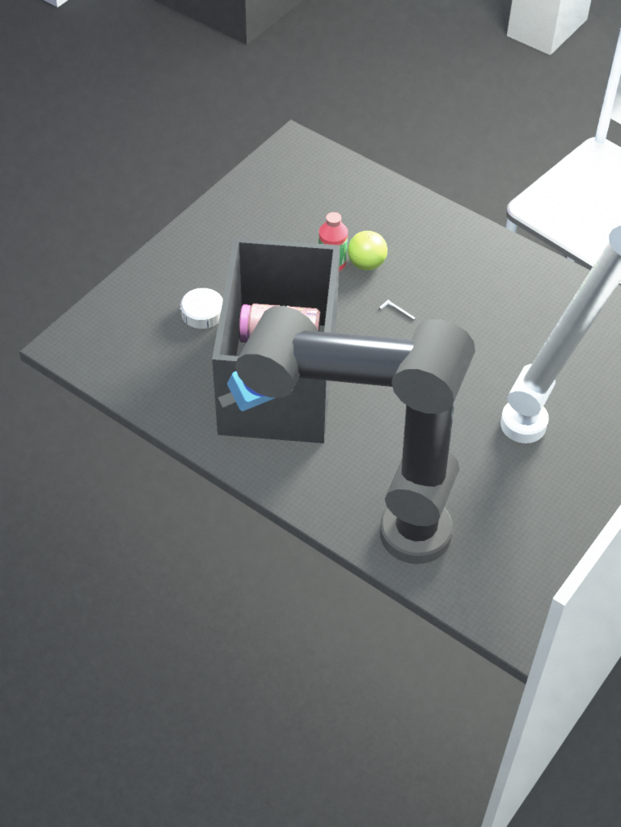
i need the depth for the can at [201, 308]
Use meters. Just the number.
2.63

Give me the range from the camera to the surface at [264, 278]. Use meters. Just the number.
2.55

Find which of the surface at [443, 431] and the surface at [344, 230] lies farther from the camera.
surface at [344, 230]

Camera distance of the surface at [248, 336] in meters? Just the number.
2.45

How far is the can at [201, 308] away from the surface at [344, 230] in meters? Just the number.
0.33

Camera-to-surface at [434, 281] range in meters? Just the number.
2.73

